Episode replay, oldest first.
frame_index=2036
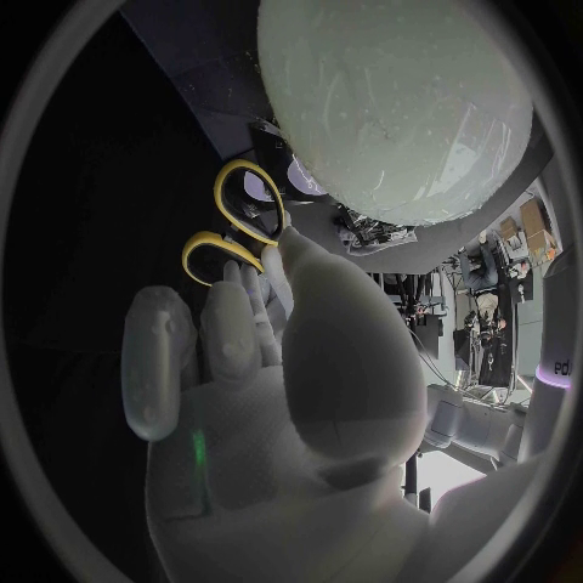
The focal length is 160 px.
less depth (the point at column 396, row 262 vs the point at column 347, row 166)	The point at column 347, row 166
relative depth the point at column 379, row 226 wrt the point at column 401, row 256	-132 millimeters
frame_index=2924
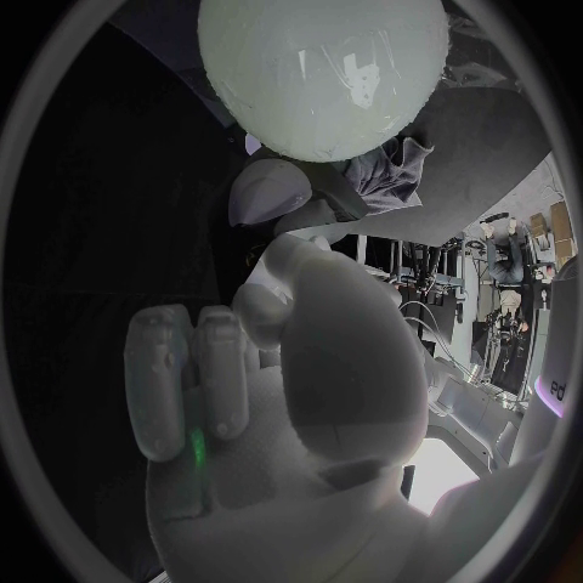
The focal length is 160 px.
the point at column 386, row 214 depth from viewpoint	424 millimeters
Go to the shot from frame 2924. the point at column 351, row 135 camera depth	69 millimeters
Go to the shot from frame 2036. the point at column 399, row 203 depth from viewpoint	59 millimeters
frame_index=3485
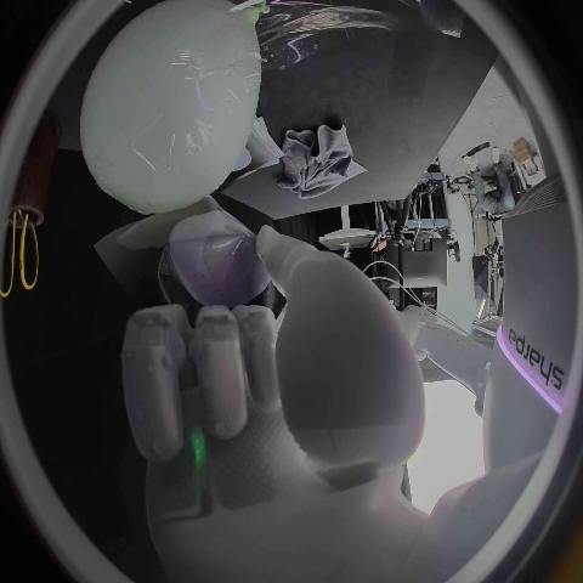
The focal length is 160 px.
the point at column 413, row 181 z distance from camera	382 millimeters
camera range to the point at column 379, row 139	256 millimeters
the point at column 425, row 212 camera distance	1213 millimeters
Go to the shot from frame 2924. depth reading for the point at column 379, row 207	386 millimeters
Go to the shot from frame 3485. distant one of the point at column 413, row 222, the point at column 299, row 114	The point at column 413, row 222
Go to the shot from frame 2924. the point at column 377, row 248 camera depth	2170 millimeters
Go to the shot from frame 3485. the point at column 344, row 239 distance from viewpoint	1666 millimeters
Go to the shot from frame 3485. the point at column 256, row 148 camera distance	277 millimeters
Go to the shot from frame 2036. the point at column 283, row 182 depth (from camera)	250 millimeters
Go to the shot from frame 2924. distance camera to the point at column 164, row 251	433 millimeters
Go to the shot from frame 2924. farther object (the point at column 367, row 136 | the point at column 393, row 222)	The point at column 393, row 222
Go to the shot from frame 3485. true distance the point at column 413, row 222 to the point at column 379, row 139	1186 millimeters
